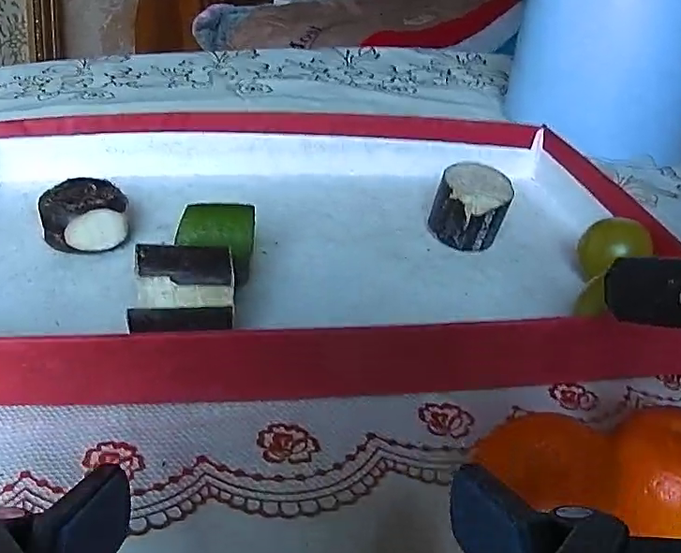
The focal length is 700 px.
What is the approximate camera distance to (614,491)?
0.536 feet

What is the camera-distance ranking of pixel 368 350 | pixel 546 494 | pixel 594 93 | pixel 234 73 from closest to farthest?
1. pixel 546 494
2. pixel 368 350
3. pixel 594 93
4. pixel 234 73

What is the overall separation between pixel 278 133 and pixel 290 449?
21.0cm

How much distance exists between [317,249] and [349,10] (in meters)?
1.141

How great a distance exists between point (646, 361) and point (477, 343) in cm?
7.9

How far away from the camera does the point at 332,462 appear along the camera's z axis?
0.680 feet

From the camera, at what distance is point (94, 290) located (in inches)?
10.70

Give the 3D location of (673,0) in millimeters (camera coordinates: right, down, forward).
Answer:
(240, -198, 435)

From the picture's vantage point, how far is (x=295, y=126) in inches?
14.76

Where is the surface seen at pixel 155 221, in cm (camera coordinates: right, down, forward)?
(-8.7, -2.7, 32.5)

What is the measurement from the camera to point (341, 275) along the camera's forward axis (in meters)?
0.297

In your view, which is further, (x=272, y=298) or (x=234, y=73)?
(x=234, y=73)

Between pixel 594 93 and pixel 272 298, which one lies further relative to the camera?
pixel 594 93

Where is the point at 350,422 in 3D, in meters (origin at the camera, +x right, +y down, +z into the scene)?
(0.004, 0.047, 0.223)

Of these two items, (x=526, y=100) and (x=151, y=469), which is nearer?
(x=151, y=469)

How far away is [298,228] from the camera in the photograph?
1.079ft

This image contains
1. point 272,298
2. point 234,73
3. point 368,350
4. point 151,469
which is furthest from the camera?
point 234,73

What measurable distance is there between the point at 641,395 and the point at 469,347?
80 millimetres

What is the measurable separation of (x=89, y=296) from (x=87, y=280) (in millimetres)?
11

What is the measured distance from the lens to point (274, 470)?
20.2cm

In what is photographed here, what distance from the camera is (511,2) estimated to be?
6.298ft

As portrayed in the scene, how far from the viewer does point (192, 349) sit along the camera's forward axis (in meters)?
0.201

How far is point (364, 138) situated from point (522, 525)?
11.95 inches
